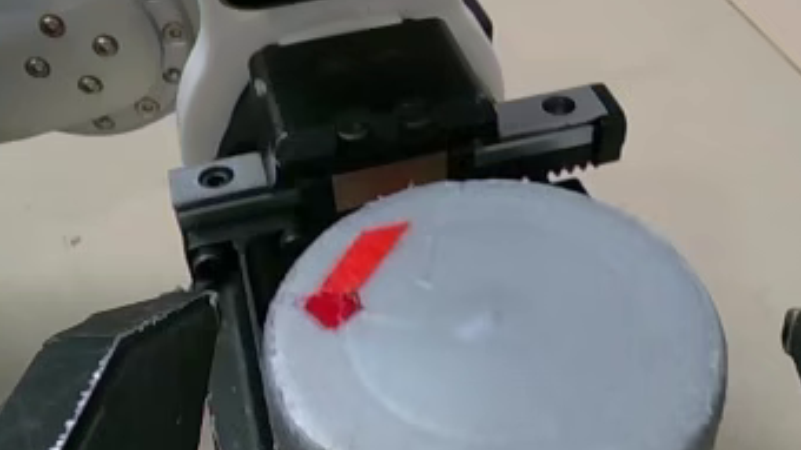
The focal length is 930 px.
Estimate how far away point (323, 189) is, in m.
0.146
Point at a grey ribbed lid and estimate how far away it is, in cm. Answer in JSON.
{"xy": [510, 411], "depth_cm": 8.9}
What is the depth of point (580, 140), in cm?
15.7
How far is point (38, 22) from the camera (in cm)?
20.9
